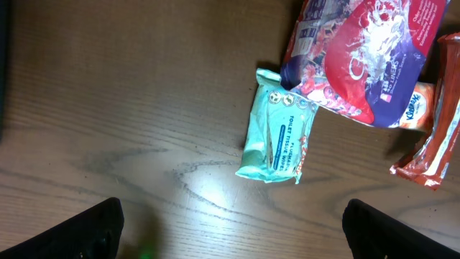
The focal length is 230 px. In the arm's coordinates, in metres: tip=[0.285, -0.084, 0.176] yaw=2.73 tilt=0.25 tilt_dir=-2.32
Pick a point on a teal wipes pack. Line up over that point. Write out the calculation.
Teal wipes pack: at (283, 112)
Where the gripper would land: (218, 123)
Gap right in the picture ≈ 0.068 m
Gap up in the picture ≈ 0.018 m
Picture right, in the arm's axes = (cos(yaw), sin(yaw)) = (cos(2.73), sin(2.73)) = (-0.916, 0.400)
Picture up, in the arm's axes = (-sin(yaw), cos(yaw)) = (-0.400, -0.916)
Move = gap right × picture right + gap up × picture up = 0.068 × (-0.916, 0.400) + 0.018 × (-0.400, -0.916) = (-0.069, 0.011) m
Target = tip + move = (0.285, -0.084) + (-0.069, 0.011) = (0.216, -0.073) m
Distance to move = √((-0.069)² + 0.011²) = 0.070 m
Lined up before moving (within 0.02 m)? 0.070 ≥ 0.02, so no
